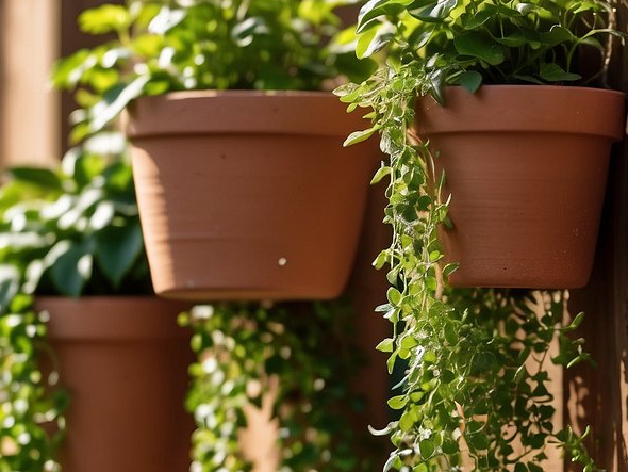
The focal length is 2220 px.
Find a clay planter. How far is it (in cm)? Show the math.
Pixel: (248, 192)
Edges: (134, 168), (362, 215)
Apparent span = sqrt((362 - 134)**2 + (215 - 168)**2) = 233 px
Physical span ~ 14.9 cm
Distance from the camera = focal length * physical span / apparent span = 2220 * 14.9 / 233 = 142.0 cm
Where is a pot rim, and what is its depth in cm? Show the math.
Pixel: (242, 115)
Edges: (128, 115), (360, 115)
Apparent span = 360 - 128 = 232 px
Physical span ~ 14.8 cm
Distance from the camera = focal length * physical span / apparent span = 2220 * 14.8 / 232 = 141.6 cm
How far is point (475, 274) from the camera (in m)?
1.288
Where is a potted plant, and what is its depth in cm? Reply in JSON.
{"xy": [71, 359], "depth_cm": 160.4}
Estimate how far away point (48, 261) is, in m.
1.590
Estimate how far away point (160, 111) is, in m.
1.428
